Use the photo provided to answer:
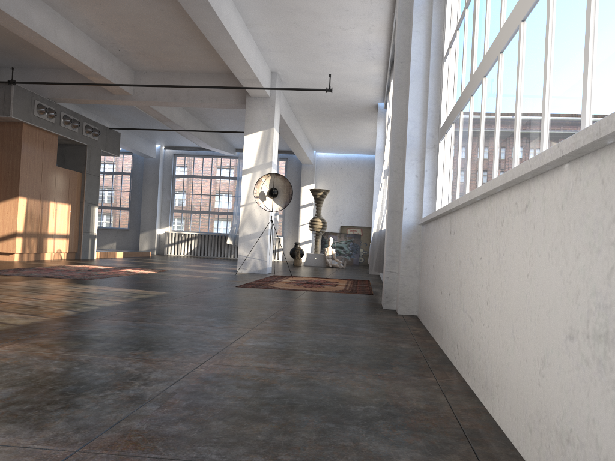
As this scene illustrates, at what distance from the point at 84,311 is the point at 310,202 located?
49.5 ft

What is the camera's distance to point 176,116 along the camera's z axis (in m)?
13.3

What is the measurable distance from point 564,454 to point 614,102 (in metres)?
0.87

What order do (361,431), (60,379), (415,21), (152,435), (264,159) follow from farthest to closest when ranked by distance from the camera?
1. (264,159)
2. (415,21)
3. (60,379)
4. (361,431)
5. (152,435)

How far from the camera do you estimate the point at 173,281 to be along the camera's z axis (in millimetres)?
7303

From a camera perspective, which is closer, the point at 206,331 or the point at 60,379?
the point at 60,379

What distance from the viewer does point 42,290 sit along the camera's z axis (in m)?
5.34

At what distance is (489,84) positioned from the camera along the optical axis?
2818mm

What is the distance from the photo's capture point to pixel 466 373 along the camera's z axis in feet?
8.03

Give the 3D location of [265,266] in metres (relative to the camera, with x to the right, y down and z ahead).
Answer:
(-1.26, 0.47, 10.43)

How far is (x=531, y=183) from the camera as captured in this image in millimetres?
1607

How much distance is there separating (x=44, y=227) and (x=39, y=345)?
9.67 m

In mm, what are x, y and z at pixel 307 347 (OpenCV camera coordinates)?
(-131, 608, 3056)

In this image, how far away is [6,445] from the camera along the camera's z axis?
1449mm

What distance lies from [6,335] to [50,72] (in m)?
9.79

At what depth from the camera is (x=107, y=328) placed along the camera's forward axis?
3376 mm

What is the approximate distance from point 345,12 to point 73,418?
7.17 meters

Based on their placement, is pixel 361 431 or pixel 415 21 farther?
pixel 415 21

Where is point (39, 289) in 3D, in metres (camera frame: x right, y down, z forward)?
(-3.00, 0.49, 5.50)

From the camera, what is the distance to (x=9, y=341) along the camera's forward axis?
2.81m

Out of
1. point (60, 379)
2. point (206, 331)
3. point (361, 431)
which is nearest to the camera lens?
point (361, 431)

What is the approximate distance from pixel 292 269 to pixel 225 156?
8.41 m

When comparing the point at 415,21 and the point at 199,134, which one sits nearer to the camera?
the point at 415,21
